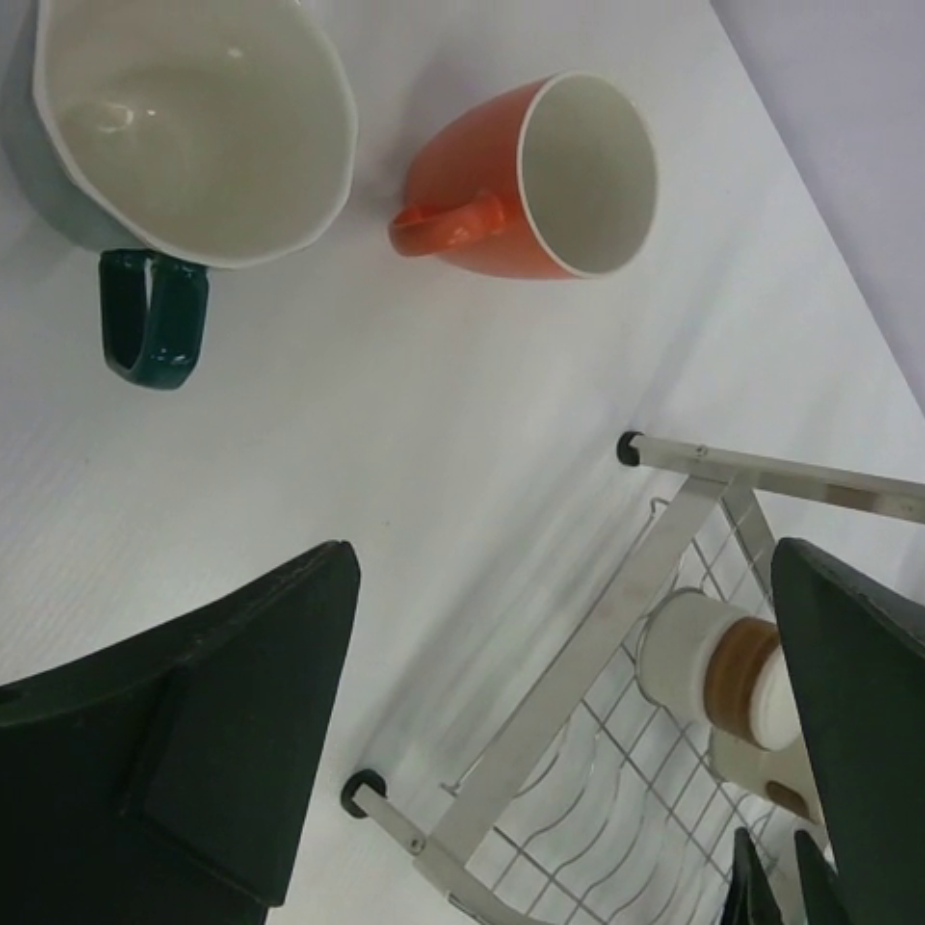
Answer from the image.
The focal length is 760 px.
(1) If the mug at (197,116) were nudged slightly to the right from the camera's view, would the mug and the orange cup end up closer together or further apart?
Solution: Closer together
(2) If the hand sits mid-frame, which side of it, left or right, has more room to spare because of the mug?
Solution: Right
